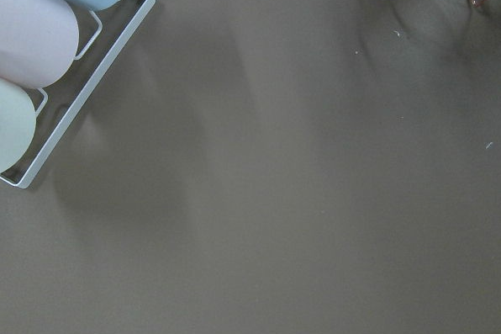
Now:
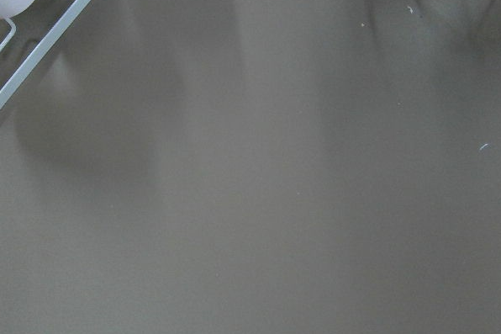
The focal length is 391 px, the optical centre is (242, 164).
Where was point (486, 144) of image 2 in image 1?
[491, 142]
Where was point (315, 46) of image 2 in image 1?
[316, 77]
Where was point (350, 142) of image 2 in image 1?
[363, 158]
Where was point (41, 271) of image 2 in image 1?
[89, 317]
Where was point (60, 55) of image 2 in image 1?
[89, 115]
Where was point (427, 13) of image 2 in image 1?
[413, 33]
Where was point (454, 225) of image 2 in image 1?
[476, 223]
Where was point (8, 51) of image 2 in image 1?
[42, 118]
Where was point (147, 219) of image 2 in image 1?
[183, 254]
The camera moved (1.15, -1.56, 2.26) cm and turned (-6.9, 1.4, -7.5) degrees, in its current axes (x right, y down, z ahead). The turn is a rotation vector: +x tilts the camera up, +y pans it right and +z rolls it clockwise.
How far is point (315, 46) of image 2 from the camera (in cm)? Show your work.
In image 1: (316, 77)
Lens distortion: small
With the camera's turn undone = (316, 77) rotated by (6.9, -1.4, 7.5) degrees = (323, 37)
Disparity in y = 37 − 46 = -9 px, too small to triangulate
Depth ≈ 34.1 cm
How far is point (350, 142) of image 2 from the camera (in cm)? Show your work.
In image 1: (363, 158)
Lens distortion: small
With the camera's turn undone = (363, 158) rotated by (6.9, -1.4, 7.5) degrees = (356, 126)
Disparity in y = 126 − 142 = -16 px
Pixels from centre = 126 − 164 = -38 px
Depth = (focal length × move down − pixels from centre × move ahead) / disparity = (391 × (-1.56) − (-38) × 2.26) / (-16) = (-609.96 − (-85.88)) / (-16) = -524.08 / (-16) = 32.8 cm
